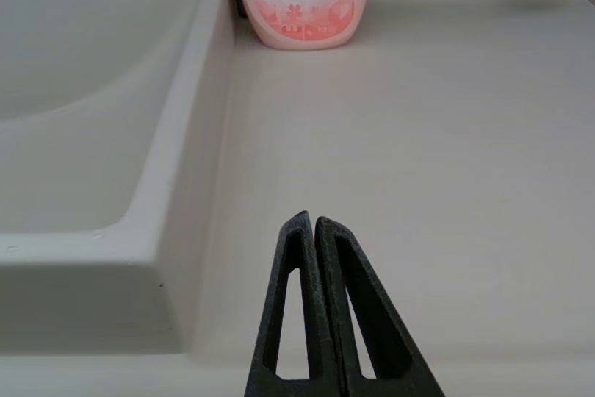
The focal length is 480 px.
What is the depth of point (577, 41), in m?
0.404
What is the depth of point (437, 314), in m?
0.219
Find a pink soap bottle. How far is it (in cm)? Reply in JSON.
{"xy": [305, 17], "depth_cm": 38.4}
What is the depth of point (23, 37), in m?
0.402
